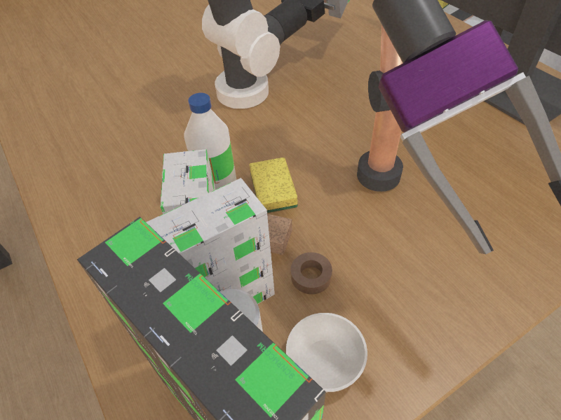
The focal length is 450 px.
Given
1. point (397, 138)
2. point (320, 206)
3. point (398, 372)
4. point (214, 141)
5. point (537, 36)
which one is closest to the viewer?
point (398, 372)

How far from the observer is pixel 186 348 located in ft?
0.99

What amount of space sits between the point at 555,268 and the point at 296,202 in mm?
395

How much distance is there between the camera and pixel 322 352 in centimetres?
58.6

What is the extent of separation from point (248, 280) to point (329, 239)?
0.18m

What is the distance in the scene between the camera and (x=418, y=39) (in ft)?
1.28

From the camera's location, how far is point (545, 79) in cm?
93.1

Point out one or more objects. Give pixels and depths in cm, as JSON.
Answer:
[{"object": "sponge", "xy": [273, 185], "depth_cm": 74.7}, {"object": "bowl", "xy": [328, 350], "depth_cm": 58.8}]

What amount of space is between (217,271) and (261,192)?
0.24 meters

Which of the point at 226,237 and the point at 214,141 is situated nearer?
the point at 226,237

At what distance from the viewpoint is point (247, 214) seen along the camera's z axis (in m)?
0.49

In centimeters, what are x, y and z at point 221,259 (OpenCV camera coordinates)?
(-6.7, 5.7, 51.4)

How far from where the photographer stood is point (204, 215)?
1.626ft

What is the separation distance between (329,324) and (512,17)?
2.282 ft

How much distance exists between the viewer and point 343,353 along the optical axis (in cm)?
58.4

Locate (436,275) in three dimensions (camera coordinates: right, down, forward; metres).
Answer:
(0.228, 0.096, 0.657)

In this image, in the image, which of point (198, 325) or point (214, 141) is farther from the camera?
point (214, 141)

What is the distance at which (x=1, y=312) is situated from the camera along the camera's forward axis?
1701 millimetres
